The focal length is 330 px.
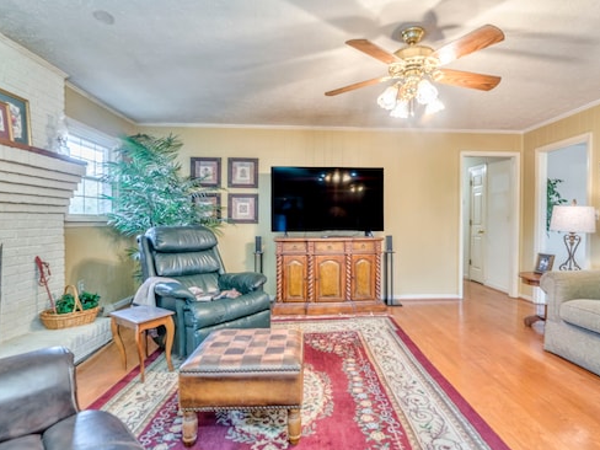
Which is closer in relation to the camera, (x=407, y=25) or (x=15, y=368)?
(x=15, y=368)

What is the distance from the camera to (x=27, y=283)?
9.02 ft

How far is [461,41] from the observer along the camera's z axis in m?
1.68

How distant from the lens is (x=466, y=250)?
5992 millimetres

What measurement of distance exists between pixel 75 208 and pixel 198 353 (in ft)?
8.38

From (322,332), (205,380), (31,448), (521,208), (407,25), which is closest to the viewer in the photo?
(31,448)

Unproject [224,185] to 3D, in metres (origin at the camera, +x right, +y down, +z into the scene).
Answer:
(-1.00, -0.54, 4.52)

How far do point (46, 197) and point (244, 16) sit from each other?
6.90ft

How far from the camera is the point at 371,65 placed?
2.61 metres

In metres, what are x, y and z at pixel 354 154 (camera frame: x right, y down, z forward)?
(0.78, -0.99, 4.53)

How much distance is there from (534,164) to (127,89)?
4959 mm

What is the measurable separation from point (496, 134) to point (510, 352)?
3.18 m

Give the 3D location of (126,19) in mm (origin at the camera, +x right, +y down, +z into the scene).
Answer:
(-1084, -1298, 2140)

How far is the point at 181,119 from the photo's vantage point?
4.30m

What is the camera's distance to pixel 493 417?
5.91 feet

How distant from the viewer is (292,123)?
4351 mm

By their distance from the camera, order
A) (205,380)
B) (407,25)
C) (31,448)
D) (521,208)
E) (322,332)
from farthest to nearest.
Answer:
(521,208) → (322,332) → (407,25) → (205,380) → (31,448)

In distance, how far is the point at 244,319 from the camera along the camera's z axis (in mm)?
2781

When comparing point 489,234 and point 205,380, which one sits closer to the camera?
point 205,380

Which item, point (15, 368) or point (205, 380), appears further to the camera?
point (205, 380)

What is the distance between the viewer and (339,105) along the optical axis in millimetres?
3550

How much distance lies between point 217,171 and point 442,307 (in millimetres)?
3440

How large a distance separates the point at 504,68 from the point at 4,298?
4.22 metres
